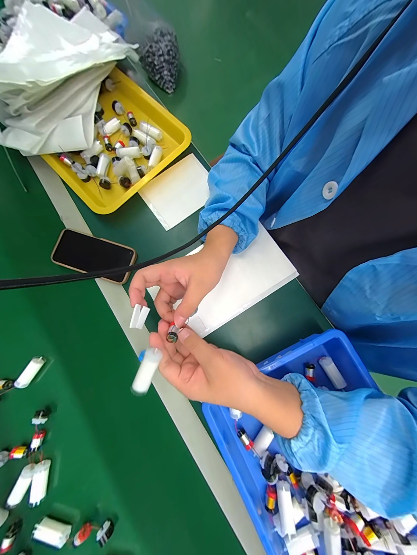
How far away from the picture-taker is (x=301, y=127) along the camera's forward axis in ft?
0.778

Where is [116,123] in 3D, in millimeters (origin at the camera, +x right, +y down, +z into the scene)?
(-208, -348, 413)

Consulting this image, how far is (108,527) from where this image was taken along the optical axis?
0.975ft

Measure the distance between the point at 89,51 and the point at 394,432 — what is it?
2.602 feet

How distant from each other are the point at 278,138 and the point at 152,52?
5.838 ft

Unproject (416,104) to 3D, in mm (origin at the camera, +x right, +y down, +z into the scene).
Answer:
(157, -131, 138)

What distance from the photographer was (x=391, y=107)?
0.484ft

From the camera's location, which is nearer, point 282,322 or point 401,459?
point 401,459

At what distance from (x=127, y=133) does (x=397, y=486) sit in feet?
2.257

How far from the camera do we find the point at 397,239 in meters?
0.178

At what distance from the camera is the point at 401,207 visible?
0.168 meters

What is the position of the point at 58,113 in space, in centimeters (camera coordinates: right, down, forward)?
(-29.8, -32.6, 36.1)

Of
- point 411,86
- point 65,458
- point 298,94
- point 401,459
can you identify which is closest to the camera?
point 411,86

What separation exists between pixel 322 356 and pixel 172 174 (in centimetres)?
47.8

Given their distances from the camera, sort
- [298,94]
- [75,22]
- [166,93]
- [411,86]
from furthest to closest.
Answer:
[166,93], [75,22], [298,94], [411,86]

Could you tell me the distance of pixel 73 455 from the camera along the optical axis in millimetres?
345

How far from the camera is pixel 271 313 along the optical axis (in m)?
0.351

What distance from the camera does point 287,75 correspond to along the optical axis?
0.737 feet

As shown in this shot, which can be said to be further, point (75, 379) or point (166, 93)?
point (166, 93)

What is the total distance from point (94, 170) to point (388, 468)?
641mm

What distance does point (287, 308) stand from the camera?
354mm

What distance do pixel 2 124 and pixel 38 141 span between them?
19.5 centimetres
